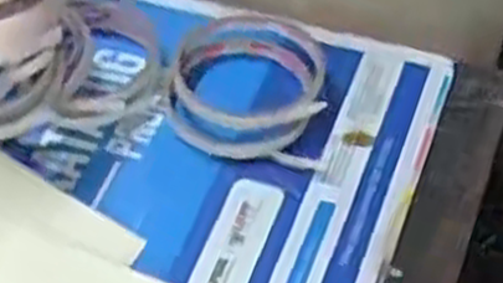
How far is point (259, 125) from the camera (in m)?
0.508
